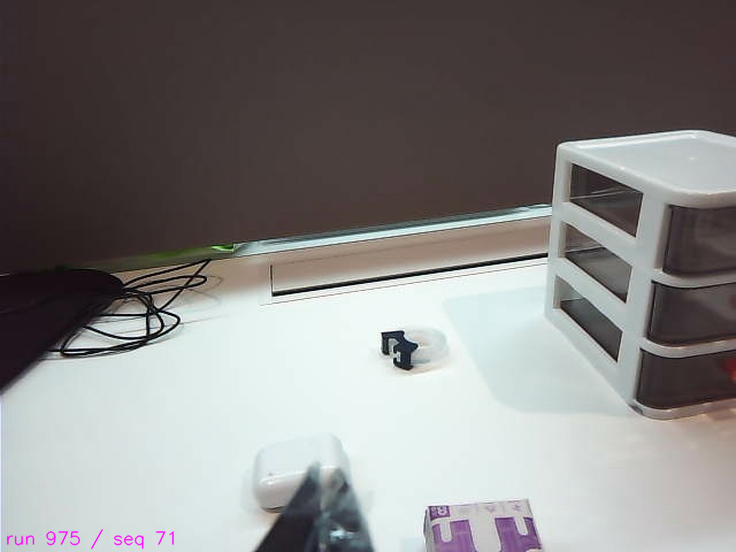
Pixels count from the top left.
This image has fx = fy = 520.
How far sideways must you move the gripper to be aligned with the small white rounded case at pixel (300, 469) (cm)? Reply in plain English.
Maybe 3.8 cm left.
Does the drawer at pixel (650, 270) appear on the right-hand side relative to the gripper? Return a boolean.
True
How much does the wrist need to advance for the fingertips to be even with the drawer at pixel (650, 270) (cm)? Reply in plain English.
22.9 cm forward.
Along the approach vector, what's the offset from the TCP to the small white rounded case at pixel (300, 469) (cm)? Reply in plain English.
About 15.1 cm along the axis.
